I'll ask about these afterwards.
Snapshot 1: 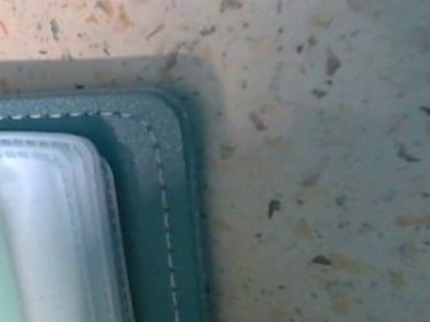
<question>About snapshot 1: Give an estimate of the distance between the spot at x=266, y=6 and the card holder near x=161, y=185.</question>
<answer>25 millimeters</answer>
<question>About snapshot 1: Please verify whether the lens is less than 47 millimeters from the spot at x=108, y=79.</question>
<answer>no</answer>
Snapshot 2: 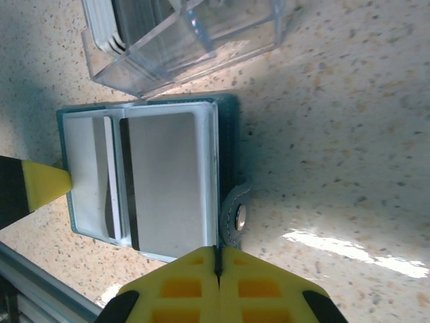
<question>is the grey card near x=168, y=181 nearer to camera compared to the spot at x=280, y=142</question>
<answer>no</answer>
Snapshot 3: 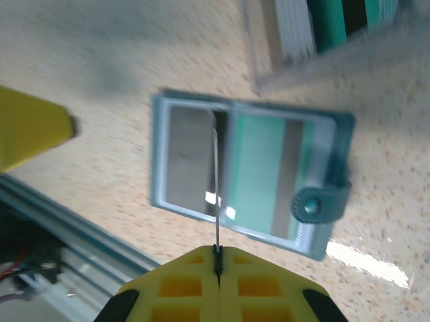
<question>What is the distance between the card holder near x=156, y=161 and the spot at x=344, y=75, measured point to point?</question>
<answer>161 millimeters</answer>
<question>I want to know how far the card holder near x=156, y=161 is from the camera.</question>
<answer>236 millimeters</answer>
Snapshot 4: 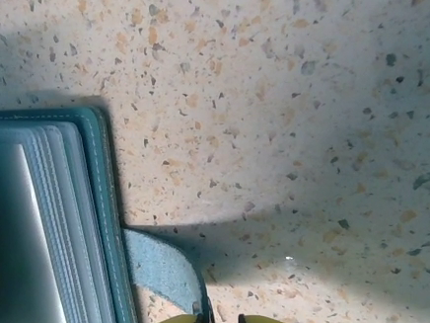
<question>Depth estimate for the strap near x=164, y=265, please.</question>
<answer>124 millimeters</answer>
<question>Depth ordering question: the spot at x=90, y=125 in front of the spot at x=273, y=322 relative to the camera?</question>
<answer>no</answer>
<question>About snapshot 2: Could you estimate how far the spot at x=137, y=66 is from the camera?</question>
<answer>114 millimeters</answer>
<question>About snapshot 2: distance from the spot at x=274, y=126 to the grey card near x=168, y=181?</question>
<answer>66 millimeters</answer>
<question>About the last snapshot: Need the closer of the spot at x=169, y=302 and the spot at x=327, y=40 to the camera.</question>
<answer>the spot at x=327, y=40</answer>
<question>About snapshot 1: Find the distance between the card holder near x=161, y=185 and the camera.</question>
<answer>74 millimeters</answer>
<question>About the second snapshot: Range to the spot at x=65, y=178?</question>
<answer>198 millimeters</answer>
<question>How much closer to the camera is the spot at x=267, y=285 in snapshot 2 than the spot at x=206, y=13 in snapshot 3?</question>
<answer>132 millimeters</answer>
